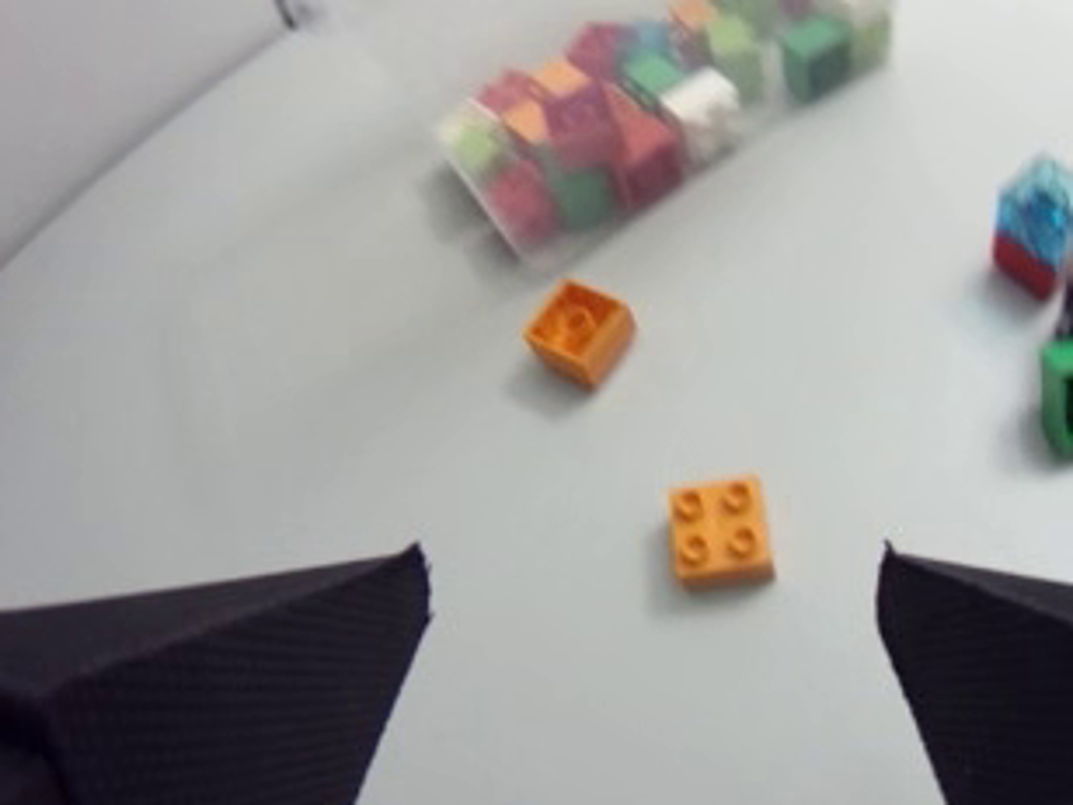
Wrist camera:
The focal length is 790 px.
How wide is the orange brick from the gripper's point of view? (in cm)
3.2 cm.
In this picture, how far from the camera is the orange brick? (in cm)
25.5 cm.
